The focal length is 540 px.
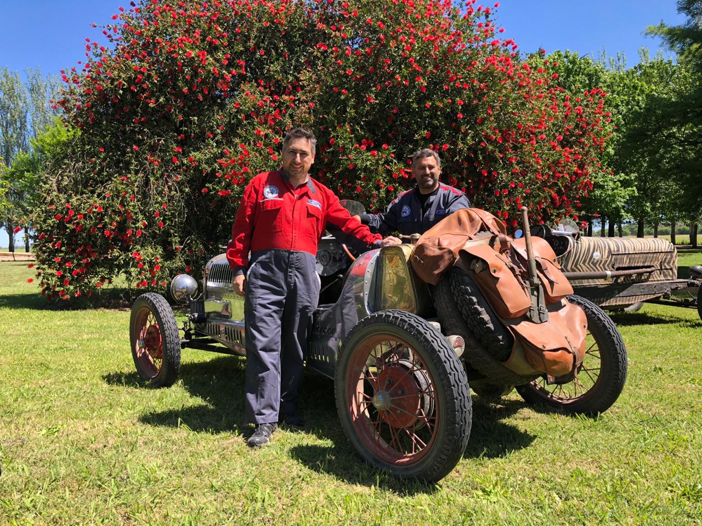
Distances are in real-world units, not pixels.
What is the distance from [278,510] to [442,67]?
25.0ft

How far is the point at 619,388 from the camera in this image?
3.23 m

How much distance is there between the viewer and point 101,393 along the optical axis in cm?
424

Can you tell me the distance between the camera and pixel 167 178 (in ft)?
33.2

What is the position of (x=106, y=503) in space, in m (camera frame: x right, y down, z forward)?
(-1.10, 1.08, 2.41)

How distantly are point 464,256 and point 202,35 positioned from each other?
899cm

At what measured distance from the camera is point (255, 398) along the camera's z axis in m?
3.29

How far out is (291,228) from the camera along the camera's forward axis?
3.41 metres

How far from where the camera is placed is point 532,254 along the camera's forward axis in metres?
2.84

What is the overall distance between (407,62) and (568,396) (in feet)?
20.1

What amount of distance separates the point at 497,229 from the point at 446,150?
5913 mm

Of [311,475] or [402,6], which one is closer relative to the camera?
[311,475]

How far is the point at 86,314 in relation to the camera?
9.62m

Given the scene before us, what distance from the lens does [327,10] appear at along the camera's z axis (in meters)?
10.6

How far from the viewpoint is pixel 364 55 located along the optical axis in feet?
28.1

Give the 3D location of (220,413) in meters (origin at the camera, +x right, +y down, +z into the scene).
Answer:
(-0.91, 1.06, 3.77)

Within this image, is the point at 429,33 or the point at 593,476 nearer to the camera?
the point at 593,476

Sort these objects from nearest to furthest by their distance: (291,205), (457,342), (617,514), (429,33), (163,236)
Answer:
(617,514) → (457,342) → (291,205) → (429,33) → (163,236)

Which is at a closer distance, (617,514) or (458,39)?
(617,514)

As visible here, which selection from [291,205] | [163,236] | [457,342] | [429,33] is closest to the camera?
[457,342]

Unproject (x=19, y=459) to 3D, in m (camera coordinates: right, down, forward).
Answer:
(-1.78, 1.06, 2.88)

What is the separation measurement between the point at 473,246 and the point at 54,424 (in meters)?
2.88

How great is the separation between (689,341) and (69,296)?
404 inches
